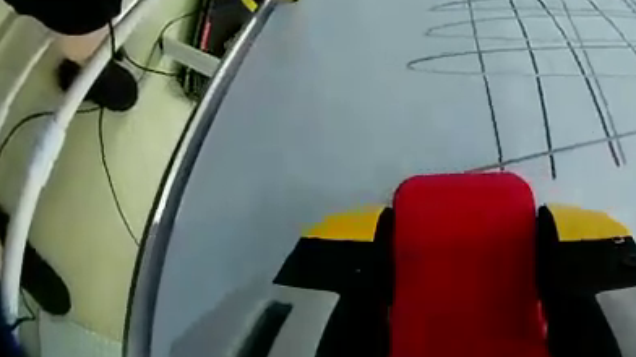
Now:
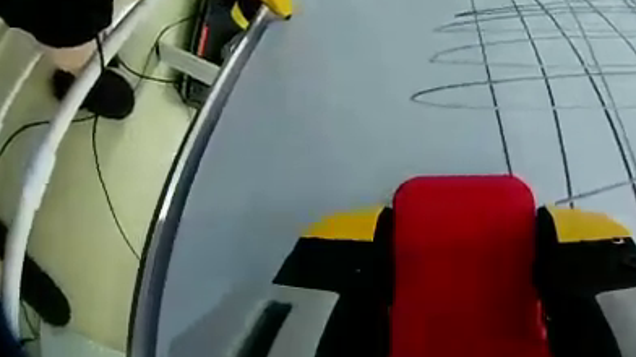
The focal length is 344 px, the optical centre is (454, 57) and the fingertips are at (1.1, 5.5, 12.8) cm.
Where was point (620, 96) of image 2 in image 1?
[600, 66]
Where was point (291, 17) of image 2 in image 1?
out of view
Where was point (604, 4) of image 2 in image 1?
out of view
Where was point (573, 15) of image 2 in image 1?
out of view
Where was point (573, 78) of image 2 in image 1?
[556, 50]
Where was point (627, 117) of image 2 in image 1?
[606, 84]
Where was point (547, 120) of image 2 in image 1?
[530, 85]
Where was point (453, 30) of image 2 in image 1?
[446, 9]
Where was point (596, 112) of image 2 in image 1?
[576, 79]
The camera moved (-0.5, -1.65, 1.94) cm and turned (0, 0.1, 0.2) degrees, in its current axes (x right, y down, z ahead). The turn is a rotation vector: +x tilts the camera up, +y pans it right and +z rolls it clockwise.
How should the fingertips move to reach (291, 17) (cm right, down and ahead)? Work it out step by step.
Same point in image 1: out of view, so can't triangulate
Estimated depth: about 24.0 cm
Right of the camera: about -12.5 cm
Down from the camera: about -3.1 cm
Offset = (right, down, depth) - fingertips = (-12.5, -3.1, 24.0) - (1.1, 5.5, 12.8) = (-13.6, -8.6, 11.2) cm
If I closed now, would that point be between the fingertips? no
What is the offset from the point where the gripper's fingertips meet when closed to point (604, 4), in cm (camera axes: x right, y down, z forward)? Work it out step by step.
Same point in image 1: out of view, so can't triangulate
Estimated depth: about 24.7 cm
Right of the camera: about 11.6 cm
Down from the camera: about -4.1 cm
Offset = (right, down, depth) - fingertips = (11.6, -4.1, 24.7) - (1.1, 5.5, 12.8) = (10.5, -9.6, 11.9) cm
If I closed now, would that point be between the fingertips? no
